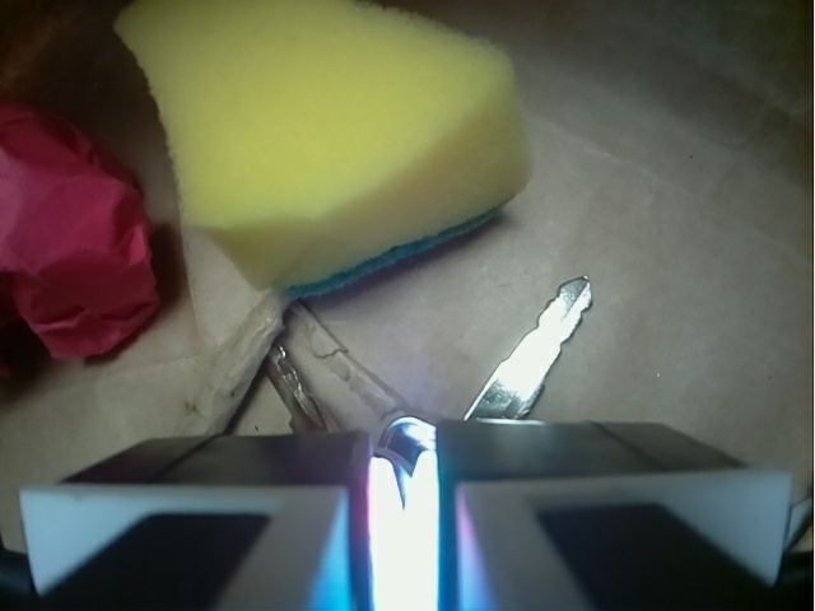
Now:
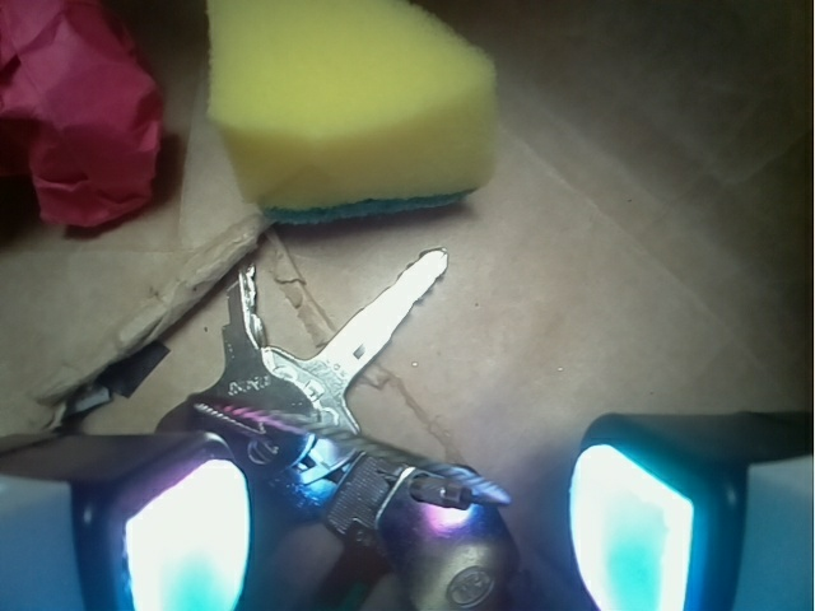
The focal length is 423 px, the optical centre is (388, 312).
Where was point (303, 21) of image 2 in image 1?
[264, 70]
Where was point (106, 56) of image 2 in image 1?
[60, 175]
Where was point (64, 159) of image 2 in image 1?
[53, 299]
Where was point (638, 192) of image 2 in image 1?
[698, 145]
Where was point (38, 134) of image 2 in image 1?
[16, 283]
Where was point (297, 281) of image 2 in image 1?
[338, 352]
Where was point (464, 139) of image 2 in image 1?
[490, 153]
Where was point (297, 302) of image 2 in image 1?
[345, 374]
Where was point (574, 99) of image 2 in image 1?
[596, 56]
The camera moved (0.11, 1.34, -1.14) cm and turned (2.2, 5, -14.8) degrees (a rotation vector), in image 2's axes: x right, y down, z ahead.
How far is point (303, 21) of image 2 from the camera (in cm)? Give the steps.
In image 1: (264, 70)
Lens distortion: too large to triangulate
Depth ~ 6.5 cm
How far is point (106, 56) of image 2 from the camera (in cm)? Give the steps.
In image 1: (60, 175)
Lens distortion: too large to triangulate
Depth ~ 6.9 cm
